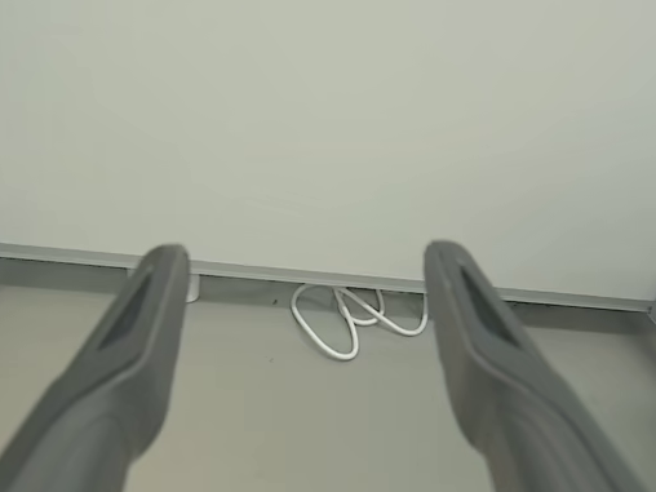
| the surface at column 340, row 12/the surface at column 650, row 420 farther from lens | the surface at column 650, row 420 |
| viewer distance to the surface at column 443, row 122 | 0.736 metres |
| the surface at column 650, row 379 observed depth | 0.887 metres |
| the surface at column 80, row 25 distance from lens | 0.649 metres |
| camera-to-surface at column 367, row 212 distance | 0.799 metres |
